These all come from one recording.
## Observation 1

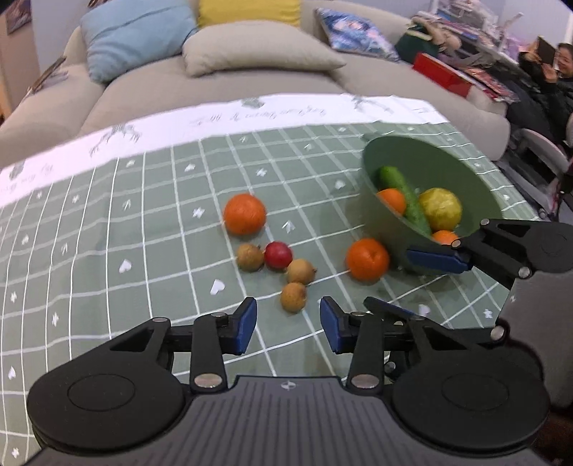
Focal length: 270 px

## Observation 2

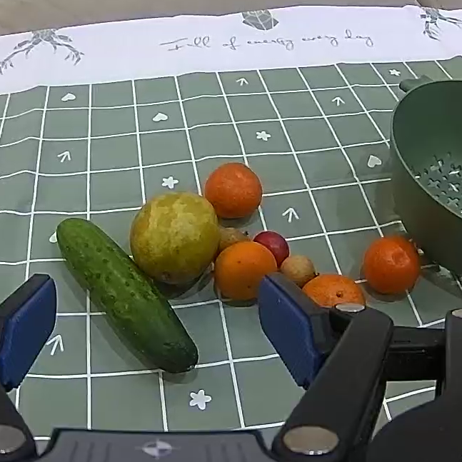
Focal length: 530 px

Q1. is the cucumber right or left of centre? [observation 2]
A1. Left.

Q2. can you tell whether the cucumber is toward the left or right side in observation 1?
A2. Right.

